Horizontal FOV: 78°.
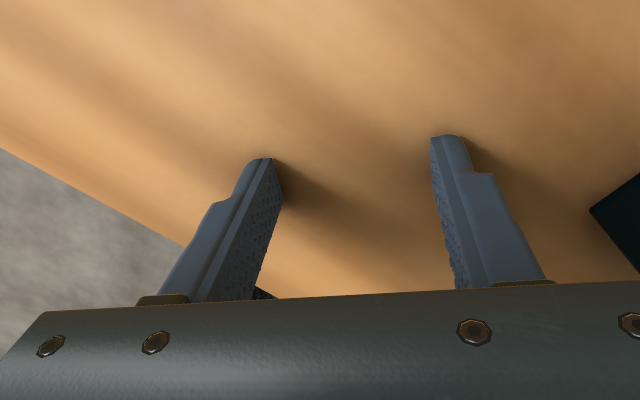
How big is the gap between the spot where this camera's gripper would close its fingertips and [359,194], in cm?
1.1

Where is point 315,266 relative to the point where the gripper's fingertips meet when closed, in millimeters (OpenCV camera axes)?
(-14, 42, 29)

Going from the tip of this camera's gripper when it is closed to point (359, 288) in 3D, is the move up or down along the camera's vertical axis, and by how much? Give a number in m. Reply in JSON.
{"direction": "down", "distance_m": 0.053}

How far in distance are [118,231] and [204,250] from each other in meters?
1.22

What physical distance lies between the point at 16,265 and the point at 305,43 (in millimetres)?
1578

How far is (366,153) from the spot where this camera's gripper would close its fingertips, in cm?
0.9

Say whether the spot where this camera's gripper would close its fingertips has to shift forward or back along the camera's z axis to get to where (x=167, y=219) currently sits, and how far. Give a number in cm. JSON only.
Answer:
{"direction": "forward", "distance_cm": 2.3}

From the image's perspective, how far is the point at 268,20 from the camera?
0.13m

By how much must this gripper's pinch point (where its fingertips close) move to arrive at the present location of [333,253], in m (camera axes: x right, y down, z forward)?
(-0.006, 0.035, 0.024)

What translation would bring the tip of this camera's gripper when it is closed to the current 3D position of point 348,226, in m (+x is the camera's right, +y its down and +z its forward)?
(0.000, 0.022, 0.015)

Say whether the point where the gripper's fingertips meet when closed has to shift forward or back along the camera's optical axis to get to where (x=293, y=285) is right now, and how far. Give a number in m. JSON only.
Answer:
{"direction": "forward", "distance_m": 0.037}

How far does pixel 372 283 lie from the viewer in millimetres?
183

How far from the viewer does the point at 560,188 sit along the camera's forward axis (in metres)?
0.15

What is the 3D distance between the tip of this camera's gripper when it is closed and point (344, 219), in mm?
24

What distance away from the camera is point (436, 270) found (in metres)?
0.17

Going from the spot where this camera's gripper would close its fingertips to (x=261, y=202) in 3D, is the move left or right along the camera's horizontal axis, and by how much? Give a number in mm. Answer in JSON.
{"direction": "left", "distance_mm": 32}

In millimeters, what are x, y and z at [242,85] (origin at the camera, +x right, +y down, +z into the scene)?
(-27, -40, 139)

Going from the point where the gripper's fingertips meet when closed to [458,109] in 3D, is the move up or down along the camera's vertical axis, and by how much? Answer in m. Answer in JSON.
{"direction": "up", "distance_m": 0.019}

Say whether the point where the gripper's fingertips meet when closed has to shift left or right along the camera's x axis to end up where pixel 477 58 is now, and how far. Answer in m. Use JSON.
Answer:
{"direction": "right", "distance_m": 0.038}

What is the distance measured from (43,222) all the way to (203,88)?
1.33m
